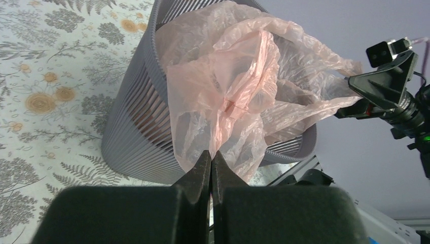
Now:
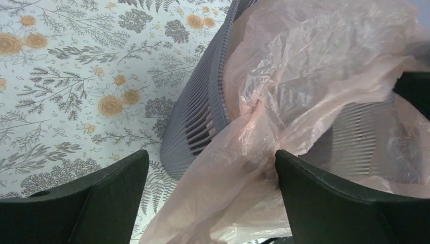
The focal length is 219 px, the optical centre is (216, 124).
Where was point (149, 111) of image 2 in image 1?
[87, 108]
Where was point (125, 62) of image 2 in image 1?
[56, 60]
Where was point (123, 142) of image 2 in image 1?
[59, 139]
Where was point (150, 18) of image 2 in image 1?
[82, 19]
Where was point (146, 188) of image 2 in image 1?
[88, 184]
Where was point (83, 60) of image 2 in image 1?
[3, 56]
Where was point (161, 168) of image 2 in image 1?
[103, 163]
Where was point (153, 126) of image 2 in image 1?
[92, 123]
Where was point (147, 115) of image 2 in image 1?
[85, 112]
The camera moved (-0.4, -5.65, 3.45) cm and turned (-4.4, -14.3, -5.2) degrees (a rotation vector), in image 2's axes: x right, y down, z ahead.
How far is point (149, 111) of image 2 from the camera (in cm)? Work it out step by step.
Match in image 1: (87, 108)
Lens distortion: small
With the camera's turn undone = (87, 108) rotated by (4.4, 14.3, 5.2) degrees = (154, 85)
Parallax in y = 85 − 111 = -26 px
Pixels from centre = 85 − 124 = -39 px
Depth = (focal length × move down − pixels from centre × move ahead) / parallax = (219 × (-5.65) − (-39) × 3.45) / (-26) = (-1237.35 − (-134.55)) / (-26) = -1102.8 / (-26) = 42.4 cm
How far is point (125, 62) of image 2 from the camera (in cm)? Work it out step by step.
Match in image 1: (56, 60)
Lens distortion: small
With the camera's turn undone = (56, 60) rotated by (4.4, 14.3, 5.2) degrees = (131, 40)
Parallax in y = 40 − 62 = -22 px
Pixels from centre = 40 − 124 = -84 px
Depth = (focal length × move down − pixels from centre × move ahead) / parallax = (219 × (-5.65) − (-84) × 3.45) / (-22) = (-1237.35 − (-289.8)) / (-22) = -947.55 / (-22) = 43.1 cm
